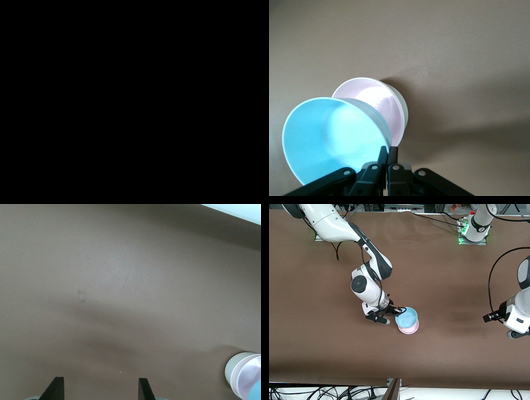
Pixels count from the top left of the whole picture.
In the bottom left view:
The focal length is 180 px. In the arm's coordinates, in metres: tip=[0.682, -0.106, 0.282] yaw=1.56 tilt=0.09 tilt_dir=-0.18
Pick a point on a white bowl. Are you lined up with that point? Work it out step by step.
White bowl: pixel (235, 366)
Going straight down, the gripper lands at: (110, 319)
Gap right in the picture ≈ 0.300 m
Gap up in the picture ≈ -0.111 m
Picture right, in the arm's axes = (cos(yaw), sin(yaw)) = (cos(1.56), sin(1.56)) = (0.011, 1.000)
Picture up, in the arm's axes = (-sin(yaw), cos(yaw)) = (-1.000, 0.011)
Move = gap right × picture right + gap up × picture up = 0.300 × (0.011, 1.000) + (-0.111) × (-1.000, 0.011) = (0.114, 0.299) m
Target = tip + move = (0.682, -0.106) + (0.114, 0.299) = (0.796, 0.193) m
Distance to move = √(0.114² + 0.299²) = 0.320 m
Lined up (within 0.02 m)? 0.320 ≥ 0.02, so no
